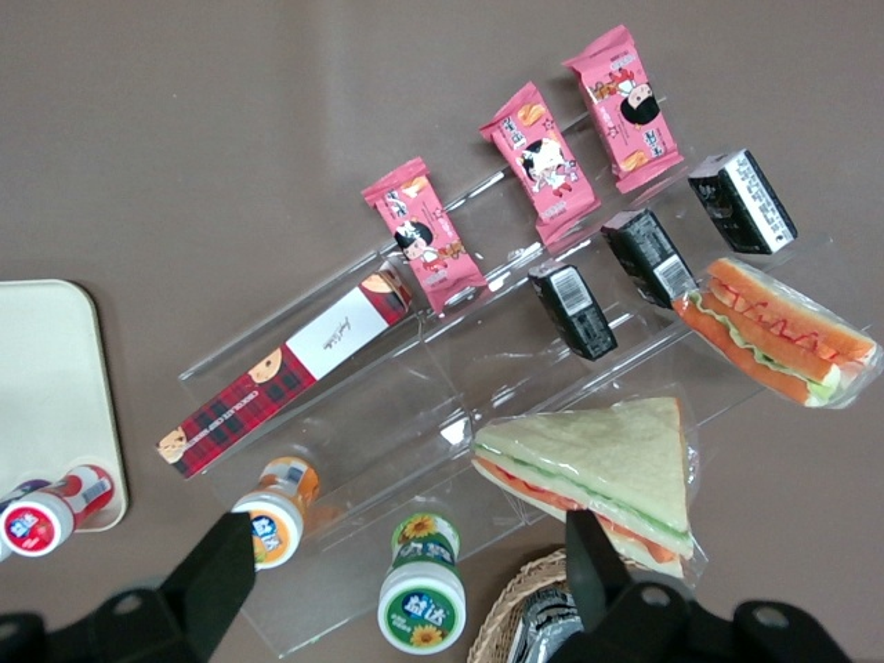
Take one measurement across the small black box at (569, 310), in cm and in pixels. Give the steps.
Real size ≈ 3.2 cm
Edge pixels: (553, 320), (593, 298)
Apparent size = √((593 - 553)² + (320 - 298)²) = 46 px
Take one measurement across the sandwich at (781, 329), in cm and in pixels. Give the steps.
Real size ≈ 5.5 cm
Edge pixels: (752, 376), (802, 296)
Apparent size = √((802 - 752)² + (376 - 296)²) = 94 px
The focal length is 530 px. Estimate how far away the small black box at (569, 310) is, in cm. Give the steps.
Distance from the camera = focal length · real size / apparent size = 530 · 3.2 / 46 = 36.9 cm
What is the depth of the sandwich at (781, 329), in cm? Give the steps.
Distance from the camera = focal length · real size / apparent size = 530 · 5.5 / 94 = 31.0 cm
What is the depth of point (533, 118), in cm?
43.0
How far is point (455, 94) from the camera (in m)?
0.49
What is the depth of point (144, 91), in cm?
48.9
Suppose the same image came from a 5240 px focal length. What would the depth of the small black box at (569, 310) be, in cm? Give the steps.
Distance from the camera = focal length · real size / apparent size = 5240 · 3.2 / 46 = 364.5 cm
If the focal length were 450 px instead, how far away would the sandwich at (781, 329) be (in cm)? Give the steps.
Distance from the camera = focal length · real size / apparent size = 450 · 5.5 / 94 = 26.3 cm
